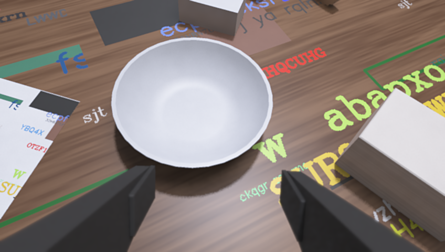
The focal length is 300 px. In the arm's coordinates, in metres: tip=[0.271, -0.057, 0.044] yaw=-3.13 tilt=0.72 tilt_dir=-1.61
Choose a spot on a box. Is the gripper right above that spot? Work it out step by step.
Box: at (403, 159)
Where the gripper would land if lowered vertically: (211, 227)
Offset right in the picture ~ 0.127 m
Offset up in the picture ~ 0.039 m
Picture right, in the arm's axes = (cos(yaw), sin(yaw)) = (cos(-3.13), sin(-3.13)) = (-1.000, -0.012)
Picture up, in the arm's axes = (-sin(yaw), cos(yaw)) = (0.012, -1.000)
Move = offset right * picture right + offset up * picture up = 0.127 * (-1.000, -0.012) + 0.039 * (0.012, -1.000) = (-0.127, -0.041) m
Goal = tip + move = (0.271, -0.057) + (-0.127, -0.041) = (0.144, -0.098) m
Distance to move = sqrt((-0.127)**2 + (-0.041)**2) = 0.133 m
Lined up (within 0.02 m)? 0.133 >= 0.02, so no
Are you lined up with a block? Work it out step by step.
Block: at (213, 14)
Where the gripper would land if lowered vertically: (211, 227)
Offset right in the picture ~ -0.008 m
Offset up in the picture ~ 0.207 m
Picture right, in the arm's axes = (cos(yaw), sin(yaw)) = (cos(-3.13), sin(-3.13)) = (-1.000, -0.012)
Picture up, in the arm's axes = (-sin(yaw), cos(yaw)) = (0.012, -1.000)
Move = offset right * picture right + offset up * picture up = -0.008 * (-1.000, -0.012) + 0.207 * (0.012, -1.000) = (0.010, -0.207) m
Goal = tip + move = (0.271, -0.057) + (0.010, -0.207) = (0.281, -0.264) m
Distance to move = sqrt(0.010**2 + (-0.207)**2) = 0.207 m
Lined up (within 0.02 m)? 0.207 >= 0.02, so no
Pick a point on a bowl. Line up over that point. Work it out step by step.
Bowl: at (192, 102)
Where the gripper would land if lowered vertically: (211, 227)
Offset right in the picture ~ -0.022 m
Offset up in the picture ~ 0.107 m
Picture right, in the arm's axes = (cos(yaw), sin(yaw)) = (cos(-3.13), sin(-3.13)) = (-1.000, -0.012)
Picture up, in the arm's axes = (-sin(yaw), cos(yaw)) = (0.012, -1.000)
Move = offset right * picture right + offset up * picture up = -0.022 * (-1.000, -0.012) + 0.107 * (0.012, -1.000) = (0.023, -0.107) m
Goal = tip + move = (0.271, -0.057) + (0.023, -0.107) = (0.294, -0.164) m
Distance to move = sqrt(0.023**2 + (-0.107)**2) = 0.109 m
Lined up before the move (within 0.02 m)? 0.109 >= 0.02, so no
